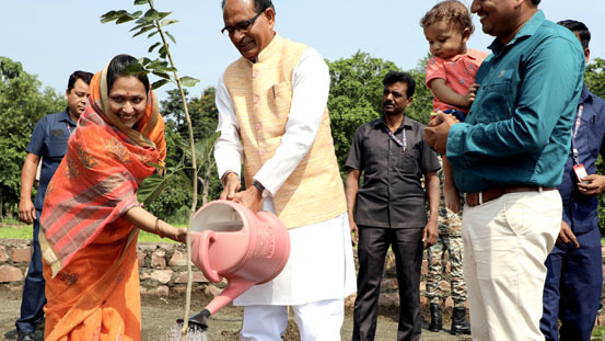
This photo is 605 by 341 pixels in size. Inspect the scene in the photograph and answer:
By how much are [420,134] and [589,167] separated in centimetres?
155

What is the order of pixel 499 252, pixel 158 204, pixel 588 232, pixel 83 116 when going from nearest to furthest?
pixel 499 252
pixel 83 116
pixel 588 232
pixel 158 204

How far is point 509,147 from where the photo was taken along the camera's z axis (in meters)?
2.25

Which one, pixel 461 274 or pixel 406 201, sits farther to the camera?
pixel 461 274

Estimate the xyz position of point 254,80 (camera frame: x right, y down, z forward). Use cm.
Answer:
(-22, -42, 306)

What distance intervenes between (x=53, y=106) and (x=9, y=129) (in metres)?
6.08

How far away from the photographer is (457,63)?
3011 mm

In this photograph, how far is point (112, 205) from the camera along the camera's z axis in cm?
301

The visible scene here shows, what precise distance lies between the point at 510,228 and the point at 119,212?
167cm

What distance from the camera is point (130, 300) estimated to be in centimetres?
319

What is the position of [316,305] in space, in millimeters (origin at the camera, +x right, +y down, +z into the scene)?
(62, 588, 2909)

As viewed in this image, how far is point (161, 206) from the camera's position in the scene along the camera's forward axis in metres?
27.1

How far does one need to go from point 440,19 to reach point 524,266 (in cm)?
140

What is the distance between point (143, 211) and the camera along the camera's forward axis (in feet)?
9.56

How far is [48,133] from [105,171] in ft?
7.99

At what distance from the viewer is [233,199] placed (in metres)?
2.85

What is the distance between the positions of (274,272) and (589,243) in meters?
2.05

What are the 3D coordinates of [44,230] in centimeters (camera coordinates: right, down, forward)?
(-125, 29, 316)

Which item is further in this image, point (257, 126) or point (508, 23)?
point (257, 126)

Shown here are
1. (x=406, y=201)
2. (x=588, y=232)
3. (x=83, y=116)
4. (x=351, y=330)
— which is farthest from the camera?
(x=351, y=330)

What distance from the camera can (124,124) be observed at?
9.83 ft

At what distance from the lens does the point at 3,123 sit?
23.9 m

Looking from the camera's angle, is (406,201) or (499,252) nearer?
(499,252)
